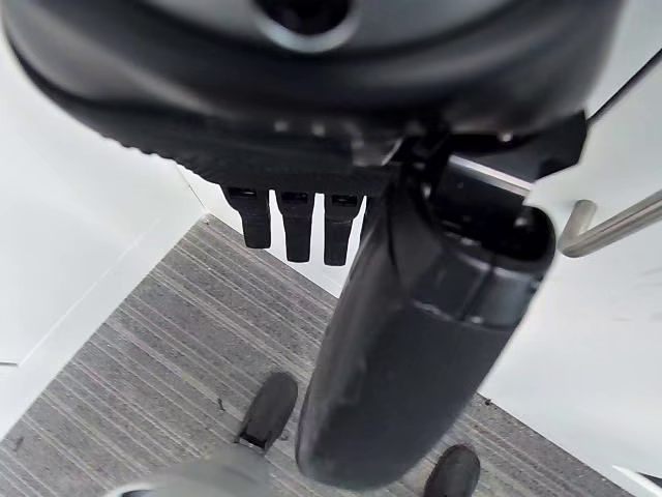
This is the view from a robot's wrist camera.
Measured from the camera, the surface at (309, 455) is 7.4 centimetres away.
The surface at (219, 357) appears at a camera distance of 60.2 centimetres.
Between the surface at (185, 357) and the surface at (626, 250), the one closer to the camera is the surface at (626, 250).
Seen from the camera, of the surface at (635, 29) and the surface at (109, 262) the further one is the surface at (109, 262).
